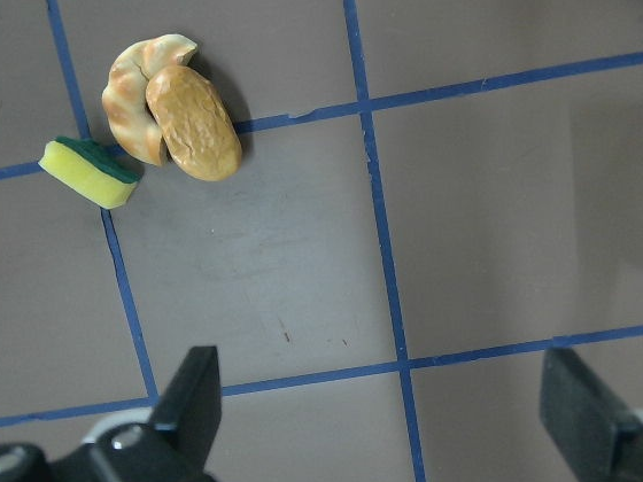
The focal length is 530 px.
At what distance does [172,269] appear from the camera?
18.63 inches

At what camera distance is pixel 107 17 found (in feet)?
1.43

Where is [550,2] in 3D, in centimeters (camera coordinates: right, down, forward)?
(18.4, -19.2, 41.9)

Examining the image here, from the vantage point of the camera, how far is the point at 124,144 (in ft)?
1.41

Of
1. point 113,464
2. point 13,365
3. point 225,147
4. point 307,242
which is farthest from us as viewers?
point 13,365

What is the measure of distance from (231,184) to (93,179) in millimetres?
107

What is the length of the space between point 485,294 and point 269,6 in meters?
0.30

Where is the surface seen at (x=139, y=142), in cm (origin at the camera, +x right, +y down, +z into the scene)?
(-14.4, -7.8, 42.6)

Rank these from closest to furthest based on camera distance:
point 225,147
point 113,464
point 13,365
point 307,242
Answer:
point 113,464 → point 225,147 → point 307,242 → point 13,365

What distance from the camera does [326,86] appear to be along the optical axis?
1.427ft

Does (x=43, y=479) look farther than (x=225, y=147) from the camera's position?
No

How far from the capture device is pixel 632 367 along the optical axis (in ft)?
1.51

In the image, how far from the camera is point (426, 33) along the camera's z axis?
424 millimetres

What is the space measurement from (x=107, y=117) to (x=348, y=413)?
0.33 m

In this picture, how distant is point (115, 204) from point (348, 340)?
0.751ft

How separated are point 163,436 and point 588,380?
9.2cm

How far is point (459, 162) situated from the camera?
44.4 centimetres

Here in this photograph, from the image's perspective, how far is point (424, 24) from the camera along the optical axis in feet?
1.39

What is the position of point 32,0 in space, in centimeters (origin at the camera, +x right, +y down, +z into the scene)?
(-23.5, -19.6, 43.6)

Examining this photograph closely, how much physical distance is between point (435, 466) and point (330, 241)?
0.23m

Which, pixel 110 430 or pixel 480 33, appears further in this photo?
pixel 480 33

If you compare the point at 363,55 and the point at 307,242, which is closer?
the point at 363,55

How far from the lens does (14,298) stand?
0.49 metres
